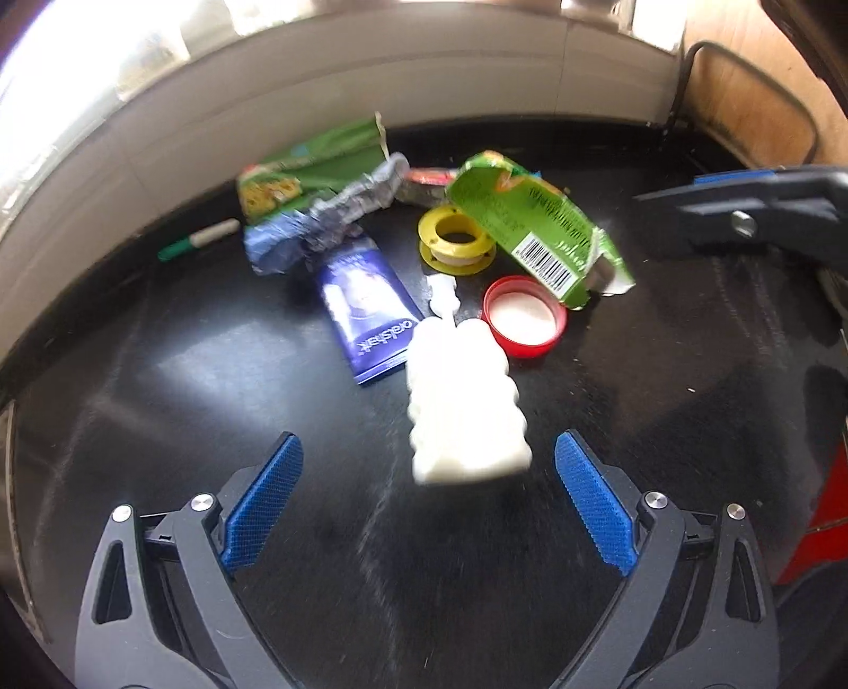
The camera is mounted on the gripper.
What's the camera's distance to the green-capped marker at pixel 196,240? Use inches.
Depth: 9.2 in.
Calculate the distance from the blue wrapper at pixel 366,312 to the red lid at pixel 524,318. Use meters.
I'd say 0.101 m.
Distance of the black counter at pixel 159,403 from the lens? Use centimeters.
Maybe 18.5 cm.
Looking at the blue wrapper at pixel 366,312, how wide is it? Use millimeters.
52 mm or so.
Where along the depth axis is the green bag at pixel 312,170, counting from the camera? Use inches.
Looks like 8.0 in.
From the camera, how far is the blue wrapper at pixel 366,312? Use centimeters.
Depth: 20.5 cm.
